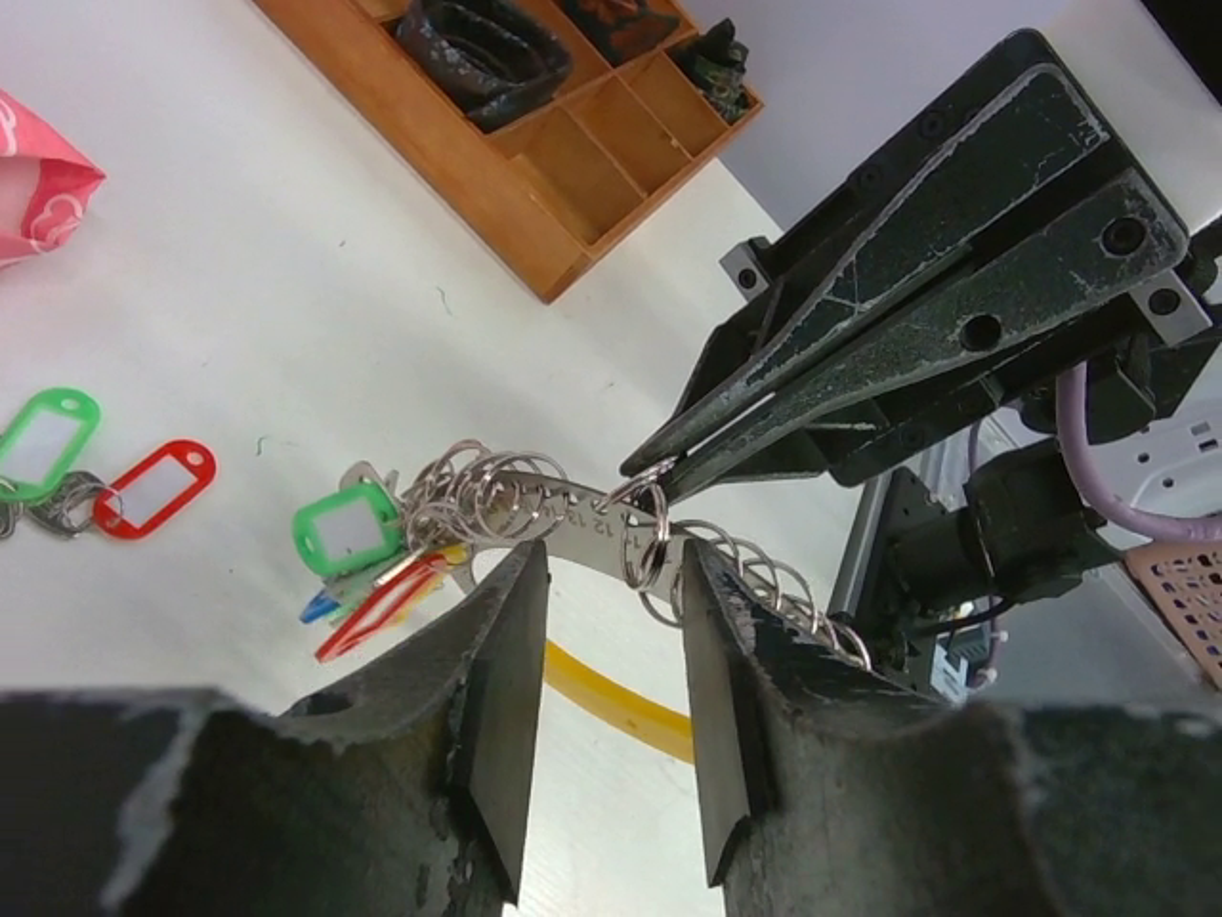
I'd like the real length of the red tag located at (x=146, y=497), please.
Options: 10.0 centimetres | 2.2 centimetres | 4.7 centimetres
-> 4.7 centimetres
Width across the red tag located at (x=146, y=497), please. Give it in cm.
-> 2.3 centimetres
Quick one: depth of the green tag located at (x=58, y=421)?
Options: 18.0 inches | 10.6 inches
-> 10.6 inches
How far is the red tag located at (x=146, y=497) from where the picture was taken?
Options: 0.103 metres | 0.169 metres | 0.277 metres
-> 0.277 metres
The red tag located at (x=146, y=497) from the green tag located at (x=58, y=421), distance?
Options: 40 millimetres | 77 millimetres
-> 40 millimetres
